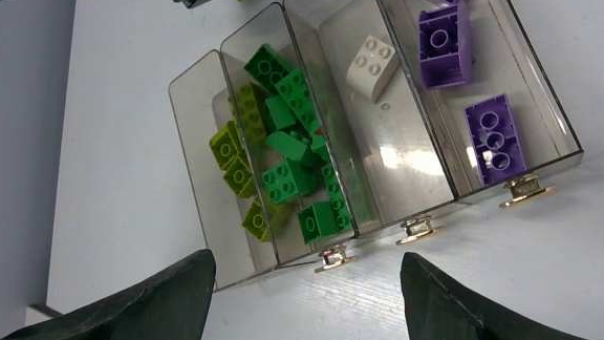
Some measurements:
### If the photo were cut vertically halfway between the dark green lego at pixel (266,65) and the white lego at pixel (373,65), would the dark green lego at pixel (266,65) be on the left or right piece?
left

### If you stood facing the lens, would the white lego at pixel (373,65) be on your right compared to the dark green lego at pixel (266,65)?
no

